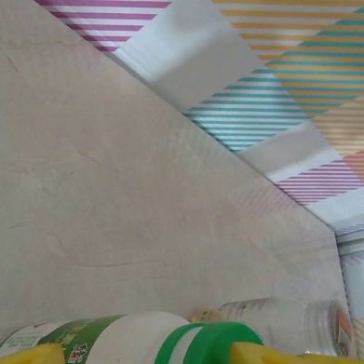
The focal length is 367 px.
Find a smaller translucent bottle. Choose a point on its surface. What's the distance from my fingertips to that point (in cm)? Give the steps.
Where the fingertips would meet: pixel (145, 362), depth ≈ 9.3 cm
Smaller translucent bottle: pixel (274, 324), depth ≈ 21.3 cm
Ahead = object depth - fingertip depth = 21.3 - 9.3 = 12.0 cm
Right of the fingertips ≈ 7.6 cm
Down from the fingertips ≈ 2.3 cm
Distance = √(ahead² + right² + down²) = √(12.0² + 7.6² + 2.3²) = 14.4 cm
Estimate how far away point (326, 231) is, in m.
0.55
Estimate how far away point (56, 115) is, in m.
0.22
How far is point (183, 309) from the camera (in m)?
0.26
